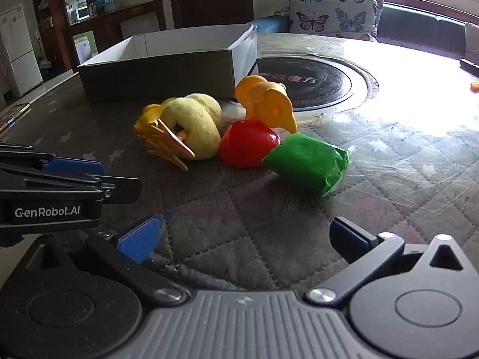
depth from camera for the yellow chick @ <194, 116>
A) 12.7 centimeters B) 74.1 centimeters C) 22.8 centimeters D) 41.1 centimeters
C

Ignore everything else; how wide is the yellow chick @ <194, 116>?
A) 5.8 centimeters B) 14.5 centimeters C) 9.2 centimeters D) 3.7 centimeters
A

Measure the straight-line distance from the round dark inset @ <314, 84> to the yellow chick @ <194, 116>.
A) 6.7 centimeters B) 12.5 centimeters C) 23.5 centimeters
C

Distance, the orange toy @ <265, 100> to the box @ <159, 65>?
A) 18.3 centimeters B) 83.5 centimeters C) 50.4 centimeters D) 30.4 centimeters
A

